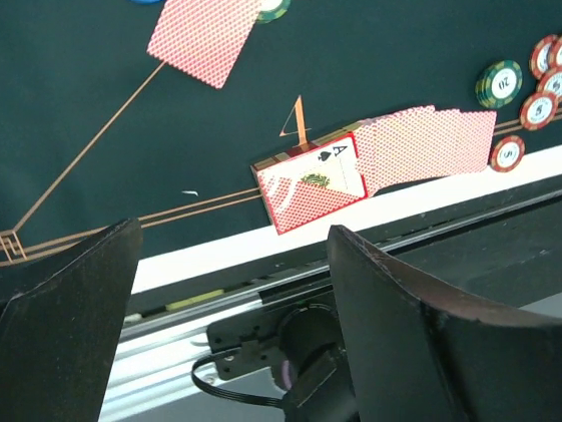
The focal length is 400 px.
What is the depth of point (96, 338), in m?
0.110
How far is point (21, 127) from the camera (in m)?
0.295
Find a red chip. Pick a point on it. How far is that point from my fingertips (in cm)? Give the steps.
Where the fingertips would meet: at (232, 231), depth: about 14.9 cm
Red chip: at (509, 151), depth: about 40.2 cm
Forward = object depth - fingertip depth = 40.2 - 14.9 = 25.3 cm
Right of the fingertips: about 27.7 cm
Down from the fingertips: about -5.2 cm
Straight-line distance = sqrt(forward^2 + right^2 + down^2) = sqrt(25.3^2 + 27.7^2 + (-5.2)^2) = 37.9 cm
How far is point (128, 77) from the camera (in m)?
0.300
